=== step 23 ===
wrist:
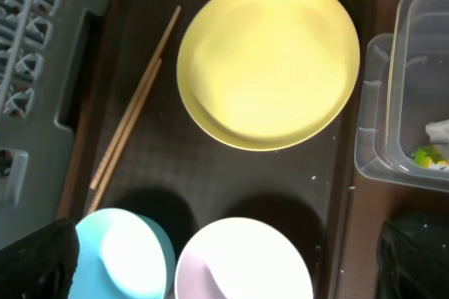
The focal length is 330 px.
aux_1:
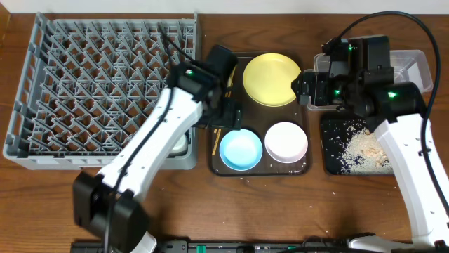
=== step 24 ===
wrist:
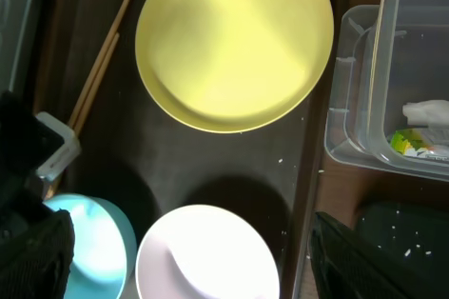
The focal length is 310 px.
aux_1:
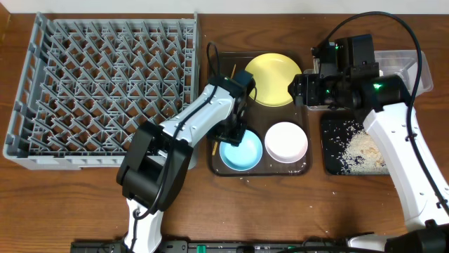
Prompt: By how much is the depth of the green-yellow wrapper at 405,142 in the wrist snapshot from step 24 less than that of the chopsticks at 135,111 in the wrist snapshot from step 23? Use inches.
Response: 6.1 inches

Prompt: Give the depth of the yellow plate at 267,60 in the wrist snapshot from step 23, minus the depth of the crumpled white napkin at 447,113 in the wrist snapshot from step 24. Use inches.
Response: 4.5 inches

